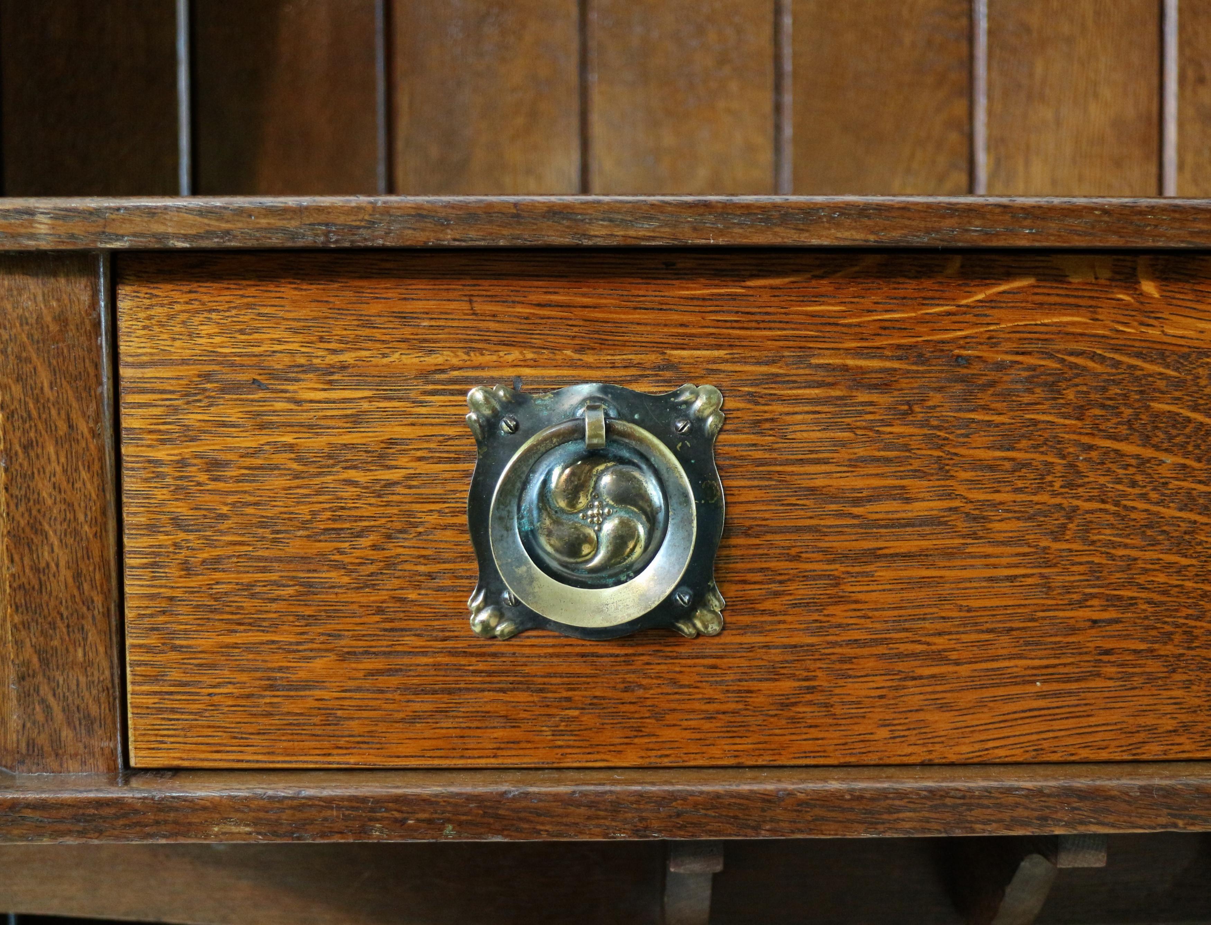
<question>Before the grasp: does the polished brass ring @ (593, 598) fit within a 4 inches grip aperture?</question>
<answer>Yes</answer>
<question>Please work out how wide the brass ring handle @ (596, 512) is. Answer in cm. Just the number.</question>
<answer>6.7</answer>
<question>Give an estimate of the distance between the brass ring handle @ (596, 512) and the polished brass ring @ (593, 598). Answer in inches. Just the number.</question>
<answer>0.9</answer>
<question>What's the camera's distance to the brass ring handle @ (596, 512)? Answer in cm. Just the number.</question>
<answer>30.2</answer>
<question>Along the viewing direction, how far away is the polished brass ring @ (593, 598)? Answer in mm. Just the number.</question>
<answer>304</answer>
